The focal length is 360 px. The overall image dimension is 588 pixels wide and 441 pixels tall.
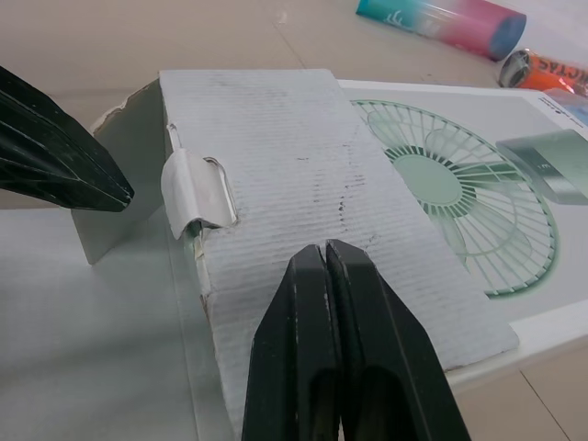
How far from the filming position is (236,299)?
95 millimetres

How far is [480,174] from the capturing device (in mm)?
156

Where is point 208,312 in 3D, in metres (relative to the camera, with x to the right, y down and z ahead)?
(-0.022, 0.022, 0.091)

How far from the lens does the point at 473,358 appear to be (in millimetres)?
93

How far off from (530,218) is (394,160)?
59 mm

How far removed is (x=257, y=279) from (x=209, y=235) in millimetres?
19

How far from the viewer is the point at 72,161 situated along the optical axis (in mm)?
113

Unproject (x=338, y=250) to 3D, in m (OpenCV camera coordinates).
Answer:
(0.011, 0.006, 0.093)

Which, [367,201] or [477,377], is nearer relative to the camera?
[477,377]

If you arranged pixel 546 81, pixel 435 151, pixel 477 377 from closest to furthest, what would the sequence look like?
pixel 477 377, pixel 435 151, pixel 546 81

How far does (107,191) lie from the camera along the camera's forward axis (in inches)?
4.69

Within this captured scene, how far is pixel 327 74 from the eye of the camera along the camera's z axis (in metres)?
0.170

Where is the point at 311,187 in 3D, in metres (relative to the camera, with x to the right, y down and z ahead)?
(0.006, -0.013, 0.123)

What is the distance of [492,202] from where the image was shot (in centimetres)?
14.4

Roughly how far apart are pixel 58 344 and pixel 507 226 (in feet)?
0.610

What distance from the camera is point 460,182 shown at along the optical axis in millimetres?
148

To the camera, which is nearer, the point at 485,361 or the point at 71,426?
the point at 485,361

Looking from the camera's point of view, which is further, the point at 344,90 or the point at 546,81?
the point at 546,81

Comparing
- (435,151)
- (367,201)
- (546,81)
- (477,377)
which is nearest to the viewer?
(477,377)

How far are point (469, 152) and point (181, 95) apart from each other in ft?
0.427

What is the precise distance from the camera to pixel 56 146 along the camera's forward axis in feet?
0.366

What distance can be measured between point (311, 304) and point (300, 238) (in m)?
0.043

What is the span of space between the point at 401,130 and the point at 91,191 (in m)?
0.129
